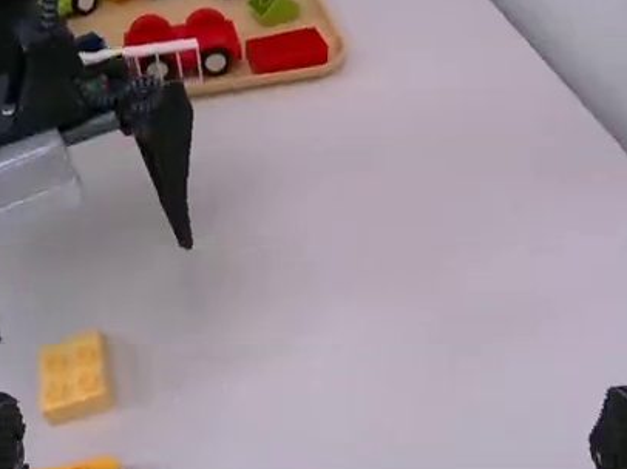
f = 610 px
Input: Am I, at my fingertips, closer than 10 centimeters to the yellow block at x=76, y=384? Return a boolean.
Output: false
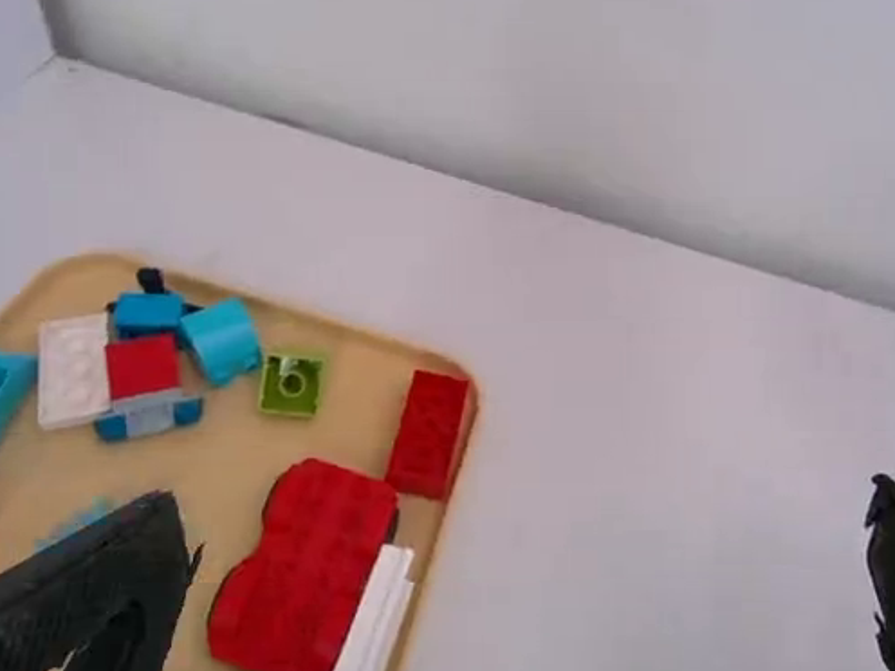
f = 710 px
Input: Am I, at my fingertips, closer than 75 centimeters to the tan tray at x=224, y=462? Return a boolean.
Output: true
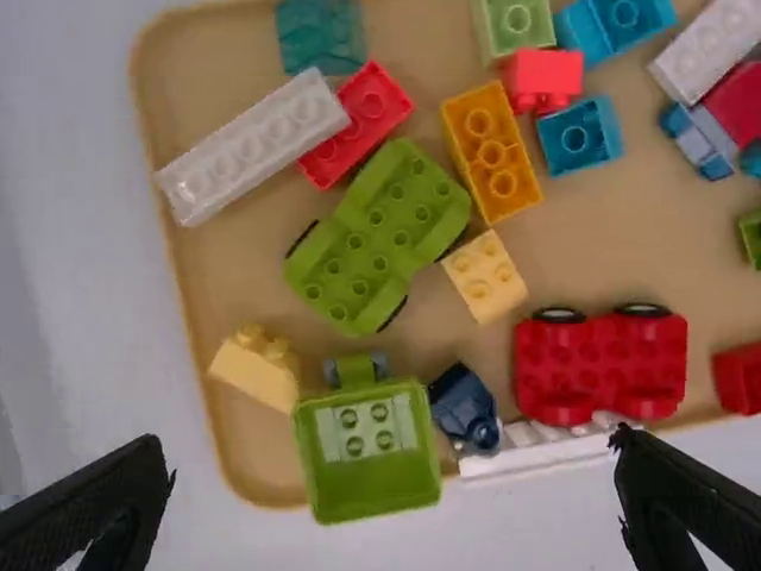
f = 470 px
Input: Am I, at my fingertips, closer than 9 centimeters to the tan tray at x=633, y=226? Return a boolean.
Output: false
